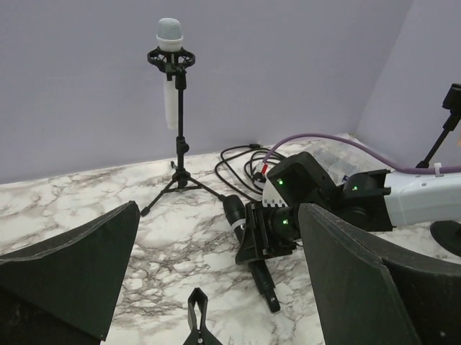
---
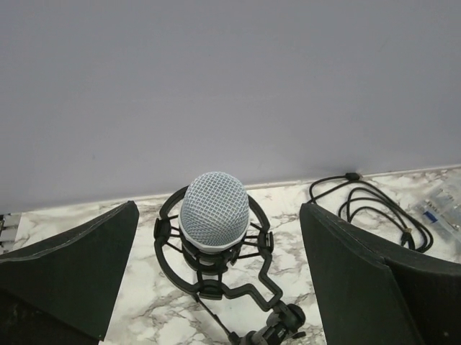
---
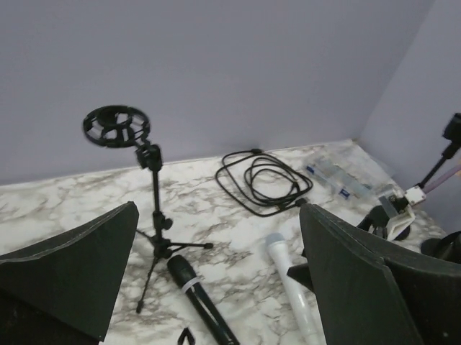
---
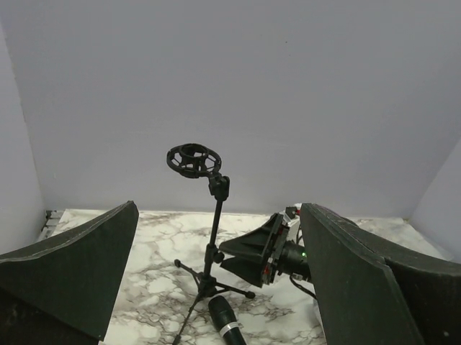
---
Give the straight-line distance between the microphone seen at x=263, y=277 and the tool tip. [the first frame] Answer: 391 millimeters.
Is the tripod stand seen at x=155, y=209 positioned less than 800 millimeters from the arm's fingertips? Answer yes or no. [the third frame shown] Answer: Yes.
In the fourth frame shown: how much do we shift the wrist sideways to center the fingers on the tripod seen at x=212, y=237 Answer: 28 millimeters left.
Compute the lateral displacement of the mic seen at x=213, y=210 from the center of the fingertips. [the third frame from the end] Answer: 5 millimeters left.
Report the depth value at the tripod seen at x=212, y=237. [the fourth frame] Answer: 495 millimeters.
